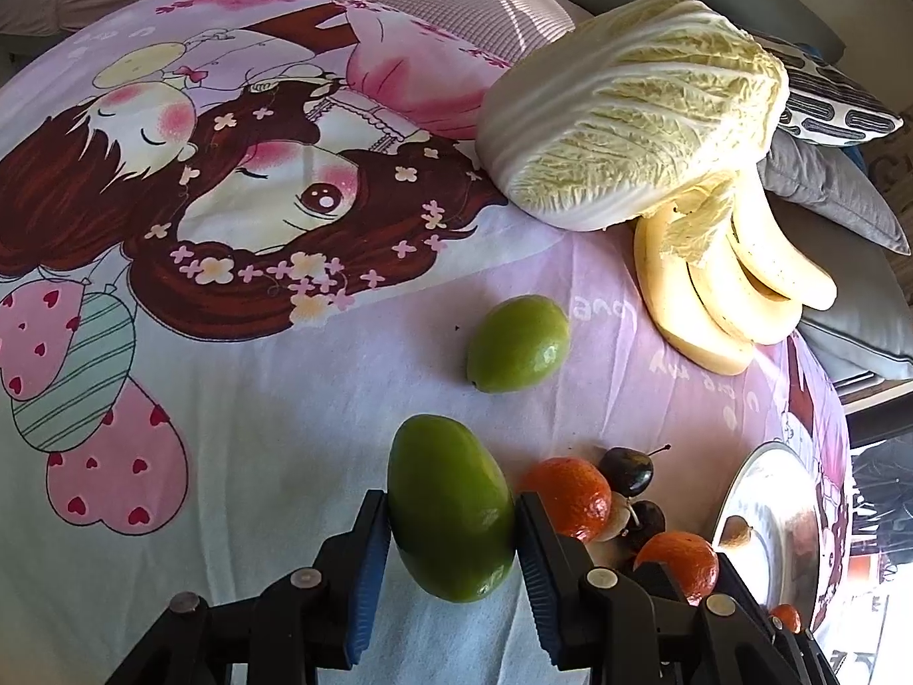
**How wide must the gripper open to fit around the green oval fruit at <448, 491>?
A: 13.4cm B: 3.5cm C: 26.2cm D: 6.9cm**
B

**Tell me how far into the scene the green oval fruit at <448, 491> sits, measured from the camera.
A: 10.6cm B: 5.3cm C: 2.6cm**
A

